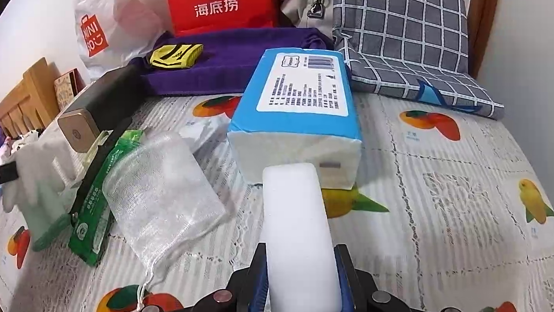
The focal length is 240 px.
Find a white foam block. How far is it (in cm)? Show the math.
Position in the image: (299, 236)
Opposite edges: (266, 250), (331, 241)
Size in the image = √((331 - 266)² + (250 - 241)²) = 66 px
Real size ≈ 2.9 cm
Distance from the camera = focal length × real size / size in the image = 240 × 2.9 / 66 = 10.5 cm
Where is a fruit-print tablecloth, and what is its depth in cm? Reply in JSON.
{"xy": [454, 197], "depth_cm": 18.6}
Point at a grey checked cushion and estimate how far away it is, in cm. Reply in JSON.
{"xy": [403, 21], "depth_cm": 31.6}
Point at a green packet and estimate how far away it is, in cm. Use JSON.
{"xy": [101, 197], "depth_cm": 16.3}
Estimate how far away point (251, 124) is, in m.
0.15
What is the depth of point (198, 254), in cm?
15.2
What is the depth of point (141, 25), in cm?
33.8
